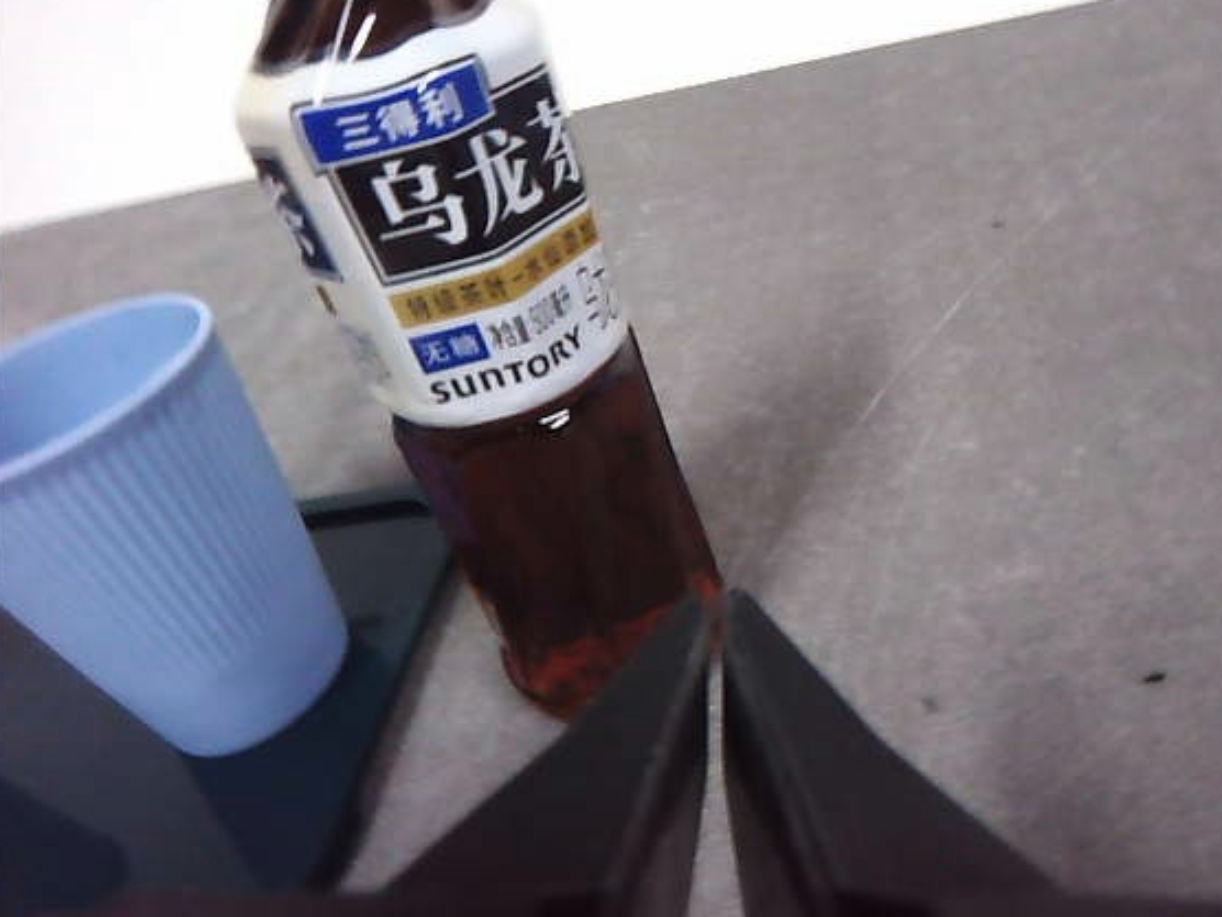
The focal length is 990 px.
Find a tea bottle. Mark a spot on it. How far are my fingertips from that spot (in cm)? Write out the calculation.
Where the fingertips would meet: pixel (718, 624), depth ≈ 12.3 cm
Tea bottle: pixel (475, 322), depth ≈ 19.3 cm
Forward = object depth - fingertip depth = 19.3 - 12.3 = 7.0 cm
Right of the fingertips ≈ -4.7 cm
Down from the fingertips ≈ -4.2 cm
Distance = √(forward² + right² + down²) = √(7.0² + (-4.7)² + (-4.2)²) = 9.4 cm
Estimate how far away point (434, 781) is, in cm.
25.9
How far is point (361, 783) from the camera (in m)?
0.26
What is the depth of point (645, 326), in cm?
43.3
